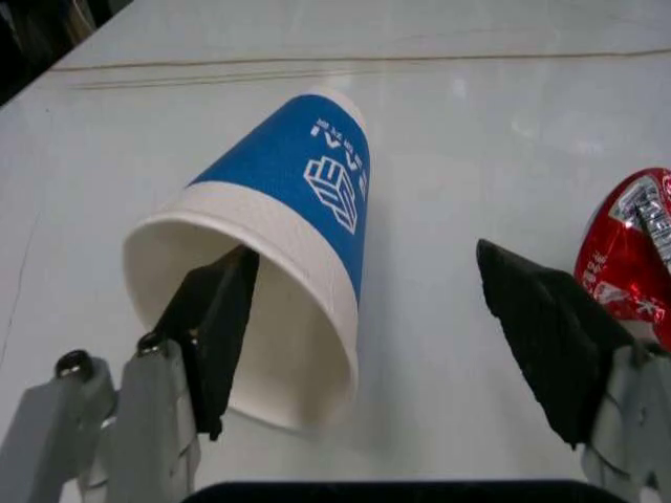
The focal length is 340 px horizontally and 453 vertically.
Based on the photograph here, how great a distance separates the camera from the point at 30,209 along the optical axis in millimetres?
226

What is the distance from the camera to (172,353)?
7.7 cm

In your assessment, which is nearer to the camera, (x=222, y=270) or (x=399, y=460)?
(x=222, y=270)

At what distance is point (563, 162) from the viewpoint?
0.23m

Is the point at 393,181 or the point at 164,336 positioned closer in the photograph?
the point at 164,336

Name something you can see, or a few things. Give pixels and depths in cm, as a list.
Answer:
- red wrapper (629, 253): 13.7 cm
- cup (284, 241): 9.9 cm

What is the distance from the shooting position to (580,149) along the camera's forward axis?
237 mm

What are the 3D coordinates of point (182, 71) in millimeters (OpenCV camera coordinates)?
(-146, -129, 325)

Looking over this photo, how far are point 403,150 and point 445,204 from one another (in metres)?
0.05

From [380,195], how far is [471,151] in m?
0.08

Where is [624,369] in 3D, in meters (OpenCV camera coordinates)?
(0.064, 0.020, 0.074)

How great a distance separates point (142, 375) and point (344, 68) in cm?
28.9

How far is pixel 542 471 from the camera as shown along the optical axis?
13.1 centimetres

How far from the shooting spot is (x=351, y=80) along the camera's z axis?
0.995 feet

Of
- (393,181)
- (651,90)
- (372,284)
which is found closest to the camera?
(372,284)

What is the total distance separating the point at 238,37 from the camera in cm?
36.4

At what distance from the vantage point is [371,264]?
190 millimetres

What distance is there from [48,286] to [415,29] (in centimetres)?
35.5
